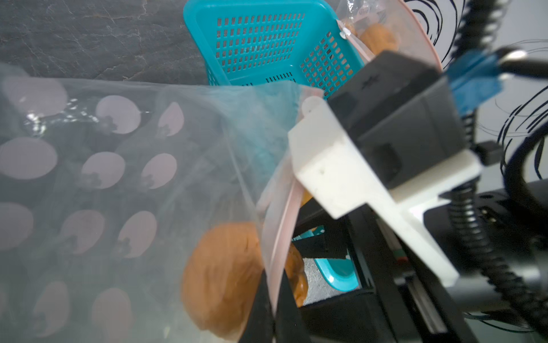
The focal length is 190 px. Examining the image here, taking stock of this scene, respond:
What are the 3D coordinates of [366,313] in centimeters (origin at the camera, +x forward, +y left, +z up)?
(8.7, -4.3, -6.0)

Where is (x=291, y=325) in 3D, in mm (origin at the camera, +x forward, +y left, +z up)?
(62, -6, -46)

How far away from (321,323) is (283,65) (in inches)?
15.28

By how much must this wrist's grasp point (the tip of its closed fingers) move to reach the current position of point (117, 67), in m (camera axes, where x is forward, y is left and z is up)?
(0.164, 0.211, 0.184)

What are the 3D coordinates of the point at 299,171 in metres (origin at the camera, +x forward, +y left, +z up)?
(0.058, -0.008, 0.000)

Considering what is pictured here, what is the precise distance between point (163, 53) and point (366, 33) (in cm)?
40.1

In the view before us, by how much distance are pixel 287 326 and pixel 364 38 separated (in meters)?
0.514

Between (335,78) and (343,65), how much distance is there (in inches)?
0.94

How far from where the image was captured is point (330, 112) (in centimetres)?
6.4

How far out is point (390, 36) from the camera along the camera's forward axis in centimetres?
38.7

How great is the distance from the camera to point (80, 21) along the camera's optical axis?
0.835 feet

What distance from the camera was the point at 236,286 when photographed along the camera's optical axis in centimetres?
9.4

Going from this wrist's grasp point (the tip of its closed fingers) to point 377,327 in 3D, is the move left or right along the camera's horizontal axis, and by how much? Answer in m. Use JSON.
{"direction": "right", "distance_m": 0.045}

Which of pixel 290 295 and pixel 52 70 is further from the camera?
pixel 52 70

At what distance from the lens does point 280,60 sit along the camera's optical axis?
364mm

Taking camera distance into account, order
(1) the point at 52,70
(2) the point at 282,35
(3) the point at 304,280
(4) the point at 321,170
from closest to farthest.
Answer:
1. (4) the point at 321,170
2. (3) the point at 304,280
3. (1) the point at 52,70
4. (2) the point at 282,35

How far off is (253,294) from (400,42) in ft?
1.592

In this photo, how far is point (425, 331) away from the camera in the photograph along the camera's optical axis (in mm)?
81

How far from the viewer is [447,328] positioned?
0.078 metres

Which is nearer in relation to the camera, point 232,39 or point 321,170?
point 321,170

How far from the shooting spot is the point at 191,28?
202 mm

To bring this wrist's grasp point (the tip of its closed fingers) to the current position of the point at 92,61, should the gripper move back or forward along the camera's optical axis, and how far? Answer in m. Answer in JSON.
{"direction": "forward", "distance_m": 0.153}

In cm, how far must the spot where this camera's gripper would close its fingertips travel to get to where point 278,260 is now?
2.5

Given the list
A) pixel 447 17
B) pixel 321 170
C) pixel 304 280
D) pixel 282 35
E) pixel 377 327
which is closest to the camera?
pixel 321 170

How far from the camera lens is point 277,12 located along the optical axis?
11.14 inches

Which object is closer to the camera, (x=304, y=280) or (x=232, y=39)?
(x=304, y=280)

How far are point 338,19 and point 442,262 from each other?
37.0cm
